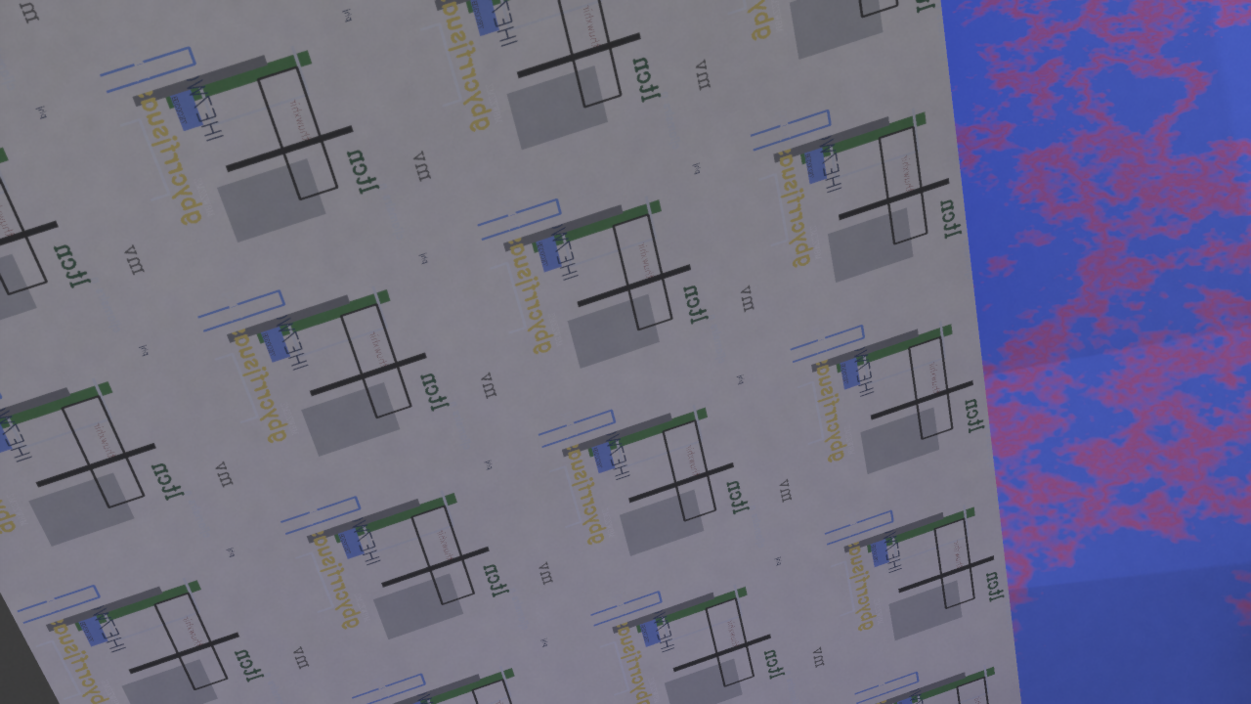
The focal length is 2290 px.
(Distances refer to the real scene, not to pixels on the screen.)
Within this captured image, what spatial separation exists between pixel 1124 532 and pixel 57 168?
1.055 ft

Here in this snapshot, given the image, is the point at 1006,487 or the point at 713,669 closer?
the point at 713,669

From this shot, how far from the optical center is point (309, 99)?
1.295ft

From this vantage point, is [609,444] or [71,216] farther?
[609,444]

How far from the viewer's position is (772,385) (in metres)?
0.464

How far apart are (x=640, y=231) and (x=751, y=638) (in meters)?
0.117

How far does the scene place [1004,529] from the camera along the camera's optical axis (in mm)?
611

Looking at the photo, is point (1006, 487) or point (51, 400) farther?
point (1006, 487)

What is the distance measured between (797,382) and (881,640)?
0.084 meters

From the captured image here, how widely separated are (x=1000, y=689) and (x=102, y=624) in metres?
0.213

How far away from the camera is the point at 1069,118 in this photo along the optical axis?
74.1cm

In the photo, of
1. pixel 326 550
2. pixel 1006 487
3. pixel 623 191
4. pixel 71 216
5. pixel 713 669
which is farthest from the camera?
pixel 1006 487

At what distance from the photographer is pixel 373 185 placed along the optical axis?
1.342 ft

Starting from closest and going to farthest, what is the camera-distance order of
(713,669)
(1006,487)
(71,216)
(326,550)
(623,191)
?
(71,216)
(623,191)
(326,550)
(713,669)
(1006,487)

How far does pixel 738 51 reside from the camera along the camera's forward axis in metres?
0.414

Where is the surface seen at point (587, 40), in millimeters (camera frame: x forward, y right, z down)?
(403, -7, -55)

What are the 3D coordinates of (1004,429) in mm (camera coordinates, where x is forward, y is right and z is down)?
(640, 106, 22)

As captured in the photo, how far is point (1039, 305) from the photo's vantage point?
676 mm

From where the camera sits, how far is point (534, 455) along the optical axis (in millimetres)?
458

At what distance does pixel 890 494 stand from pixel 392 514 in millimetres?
109

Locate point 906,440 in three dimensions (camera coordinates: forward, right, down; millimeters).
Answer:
(484, 59, 19)

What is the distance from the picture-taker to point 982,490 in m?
0.500

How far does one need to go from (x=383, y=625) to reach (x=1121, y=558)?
0.710ft
